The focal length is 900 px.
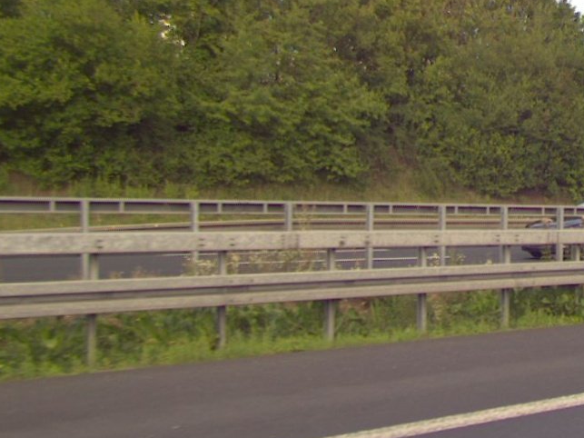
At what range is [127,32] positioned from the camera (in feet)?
97.4

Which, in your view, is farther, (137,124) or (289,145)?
(289,145)

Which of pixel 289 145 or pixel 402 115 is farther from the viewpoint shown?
pixel 402 115

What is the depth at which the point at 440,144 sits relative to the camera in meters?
37.4

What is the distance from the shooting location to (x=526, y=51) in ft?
125

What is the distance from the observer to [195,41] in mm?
34899

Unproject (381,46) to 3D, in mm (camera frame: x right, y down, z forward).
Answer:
(3696, -6832, 37355)

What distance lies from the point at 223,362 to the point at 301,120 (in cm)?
2467

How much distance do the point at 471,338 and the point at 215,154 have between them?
22.6 meters

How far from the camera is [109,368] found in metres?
8.76

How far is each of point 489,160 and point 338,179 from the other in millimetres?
7000

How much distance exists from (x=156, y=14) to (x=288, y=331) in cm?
2792

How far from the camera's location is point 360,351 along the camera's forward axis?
9233 mm

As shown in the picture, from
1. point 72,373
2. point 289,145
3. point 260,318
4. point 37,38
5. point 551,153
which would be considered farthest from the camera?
point 551,153

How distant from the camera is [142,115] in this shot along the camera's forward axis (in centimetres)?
3183

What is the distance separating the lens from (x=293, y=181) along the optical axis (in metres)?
34.3

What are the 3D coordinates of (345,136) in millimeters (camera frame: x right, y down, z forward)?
(2012, -2920, 33588)

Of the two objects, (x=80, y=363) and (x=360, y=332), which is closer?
(x=80, y=363)

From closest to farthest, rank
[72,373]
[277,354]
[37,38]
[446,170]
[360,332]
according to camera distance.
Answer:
[72,373]
[277,354]
[360,332]
[37,38]
[446,170]

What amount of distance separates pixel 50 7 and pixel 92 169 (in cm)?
496

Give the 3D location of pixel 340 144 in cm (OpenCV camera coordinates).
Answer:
(184, -267, 3427)

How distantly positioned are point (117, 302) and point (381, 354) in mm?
2544

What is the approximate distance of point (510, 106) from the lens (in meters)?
36.8
